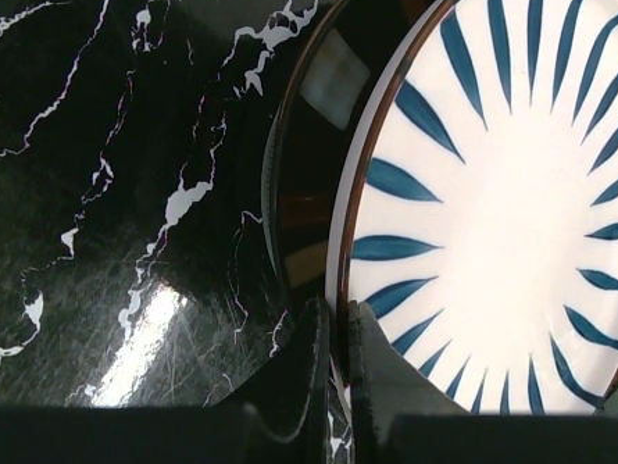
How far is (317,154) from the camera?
0.16 meters

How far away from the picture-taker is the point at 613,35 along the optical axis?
0.21m

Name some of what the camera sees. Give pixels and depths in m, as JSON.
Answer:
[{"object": "dark plate", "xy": [322, 82], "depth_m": 0.157}]

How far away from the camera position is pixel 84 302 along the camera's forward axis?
0.25 m

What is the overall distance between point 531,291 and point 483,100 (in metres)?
0.09

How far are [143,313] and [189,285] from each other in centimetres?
2.5

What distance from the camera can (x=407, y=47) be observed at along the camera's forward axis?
0.472 ft

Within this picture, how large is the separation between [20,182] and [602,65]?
24.7 cm

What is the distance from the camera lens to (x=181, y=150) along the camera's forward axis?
0.27 meters

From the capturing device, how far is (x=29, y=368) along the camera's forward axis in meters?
0.25

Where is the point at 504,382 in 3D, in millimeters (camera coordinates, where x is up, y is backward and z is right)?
(-62, -217, 81)

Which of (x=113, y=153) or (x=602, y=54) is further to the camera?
(x=113, y=153)

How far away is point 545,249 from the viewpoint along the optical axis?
22.4 centimetres

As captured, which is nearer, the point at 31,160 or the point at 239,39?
the point at 31,160

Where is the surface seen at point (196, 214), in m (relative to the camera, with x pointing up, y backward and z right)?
(0.008, -0.271, -0.055)

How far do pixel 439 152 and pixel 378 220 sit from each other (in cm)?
3.5

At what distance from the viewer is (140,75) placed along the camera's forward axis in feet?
0.83
